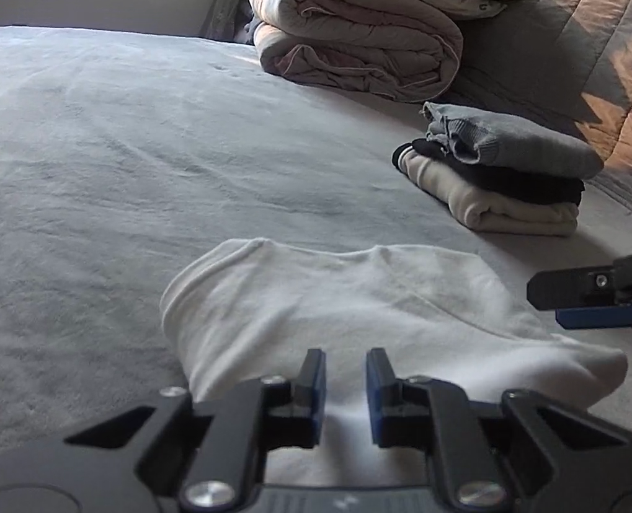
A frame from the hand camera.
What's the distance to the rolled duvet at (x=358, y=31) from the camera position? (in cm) Around 99.1 cm.
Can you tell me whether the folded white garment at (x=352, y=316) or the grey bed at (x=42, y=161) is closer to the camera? The folded white garment is nearer the lens.
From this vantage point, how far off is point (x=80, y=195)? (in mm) I'd estimate 333 mm.
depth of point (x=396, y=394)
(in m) Depth: 0.107 m.
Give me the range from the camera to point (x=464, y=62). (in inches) 46.0 in or so.
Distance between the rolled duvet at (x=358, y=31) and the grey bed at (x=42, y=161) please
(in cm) Approximately 83.9 cm.
